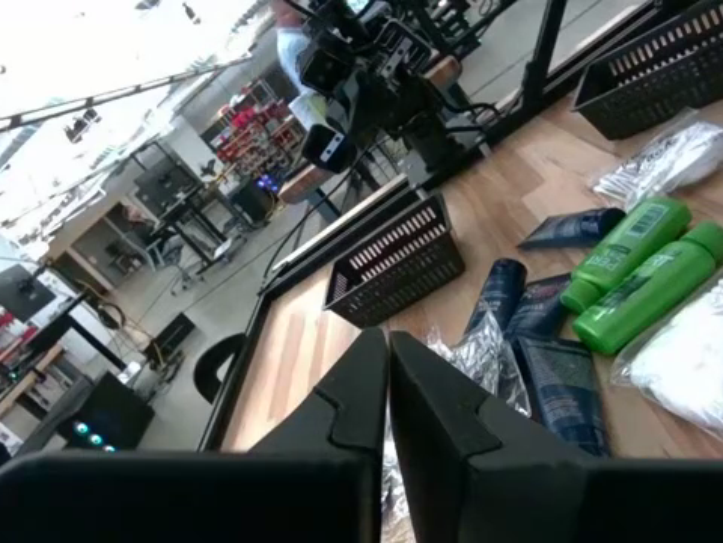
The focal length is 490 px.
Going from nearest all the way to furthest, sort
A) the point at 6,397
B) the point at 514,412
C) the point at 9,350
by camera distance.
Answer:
the point at 514,412 → the point at 6,397 → the point at 9,350

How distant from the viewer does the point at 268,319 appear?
776 mm

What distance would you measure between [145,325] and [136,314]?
0.14m

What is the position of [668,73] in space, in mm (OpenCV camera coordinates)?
(266, -172, 432)

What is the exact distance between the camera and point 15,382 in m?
3.29

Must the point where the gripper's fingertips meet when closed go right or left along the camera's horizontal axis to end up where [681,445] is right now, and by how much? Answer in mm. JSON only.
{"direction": "right", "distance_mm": 143}

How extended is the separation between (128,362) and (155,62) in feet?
9.68

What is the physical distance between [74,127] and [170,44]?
1266 mm

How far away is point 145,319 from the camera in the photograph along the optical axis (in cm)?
481.8

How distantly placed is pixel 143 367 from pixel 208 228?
1.82 meters

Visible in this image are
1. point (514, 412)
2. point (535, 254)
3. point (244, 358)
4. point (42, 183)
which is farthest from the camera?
point (42, 183)

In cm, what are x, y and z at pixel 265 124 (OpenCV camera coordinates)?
(-103.5, -158.6, 524.2)

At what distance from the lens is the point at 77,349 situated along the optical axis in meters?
4.09

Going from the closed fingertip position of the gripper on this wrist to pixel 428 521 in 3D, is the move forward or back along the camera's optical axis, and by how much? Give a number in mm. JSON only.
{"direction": "back", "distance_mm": 35}

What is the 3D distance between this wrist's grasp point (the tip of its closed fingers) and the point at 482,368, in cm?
21.3

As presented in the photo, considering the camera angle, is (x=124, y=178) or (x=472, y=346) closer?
(x=472, y=346)

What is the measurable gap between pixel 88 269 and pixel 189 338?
47.49 inches

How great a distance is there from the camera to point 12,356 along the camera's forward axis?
3636mm

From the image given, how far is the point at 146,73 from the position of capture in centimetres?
476.6

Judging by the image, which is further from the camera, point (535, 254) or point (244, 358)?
point (244, 358)

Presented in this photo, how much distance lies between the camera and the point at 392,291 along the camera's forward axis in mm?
490

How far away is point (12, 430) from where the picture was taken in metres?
3.33

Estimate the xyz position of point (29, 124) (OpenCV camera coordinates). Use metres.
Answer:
(-2.893, -1.281, 4.105)

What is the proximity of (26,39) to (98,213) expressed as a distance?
1.61 metres

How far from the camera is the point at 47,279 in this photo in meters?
4.16

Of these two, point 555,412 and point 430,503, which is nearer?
point 430,503

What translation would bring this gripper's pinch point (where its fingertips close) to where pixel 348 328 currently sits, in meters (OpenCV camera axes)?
(-0.021, 0.045, 0.453)
